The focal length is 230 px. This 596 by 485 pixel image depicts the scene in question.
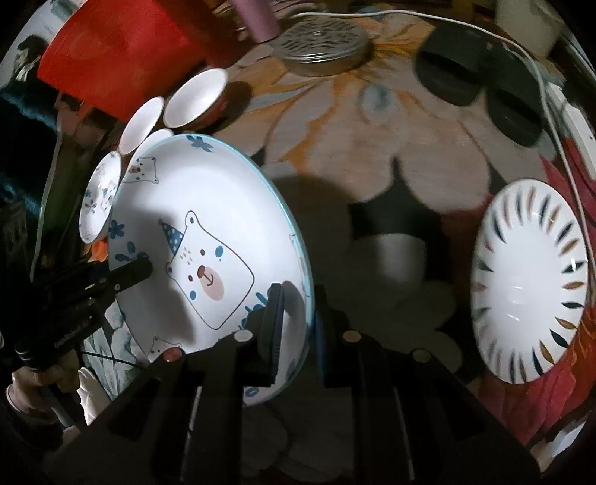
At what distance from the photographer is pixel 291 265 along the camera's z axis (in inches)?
4.76

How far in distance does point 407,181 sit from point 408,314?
4.92 inches

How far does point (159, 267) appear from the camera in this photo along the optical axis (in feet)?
0.543

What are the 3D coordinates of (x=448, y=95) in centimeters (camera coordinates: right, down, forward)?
(18.4, -16.9, 18.6)

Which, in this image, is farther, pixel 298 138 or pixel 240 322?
pixel 298 138

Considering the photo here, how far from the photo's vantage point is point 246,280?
138 mm

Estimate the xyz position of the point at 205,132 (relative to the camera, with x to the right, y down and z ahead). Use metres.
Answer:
(-0.129, -0.154, 0.291)

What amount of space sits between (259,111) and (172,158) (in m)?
0.184

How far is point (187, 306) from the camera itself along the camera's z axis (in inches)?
6.30

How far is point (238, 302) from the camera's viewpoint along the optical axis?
0.141 meters

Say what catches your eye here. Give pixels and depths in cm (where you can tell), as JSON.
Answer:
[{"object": "red box", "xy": [122, 48]}, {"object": "white cable", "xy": [539, 76]}, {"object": "large bear-print plate", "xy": [208, 208], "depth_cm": 14.2}, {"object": "metal strainer lid", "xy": [322, 42], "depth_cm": 22.3}, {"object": "leaf-pattern plate", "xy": [528, 280]}]

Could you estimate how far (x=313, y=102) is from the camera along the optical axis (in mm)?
248

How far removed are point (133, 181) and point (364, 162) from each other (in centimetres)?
21.0

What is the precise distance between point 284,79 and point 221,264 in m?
0.277

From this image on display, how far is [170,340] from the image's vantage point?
0.512 feet

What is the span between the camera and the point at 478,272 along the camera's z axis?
143 mm

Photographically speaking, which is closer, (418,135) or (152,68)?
(418,135)

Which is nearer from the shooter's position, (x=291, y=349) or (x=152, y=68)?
(x=291, y=349)
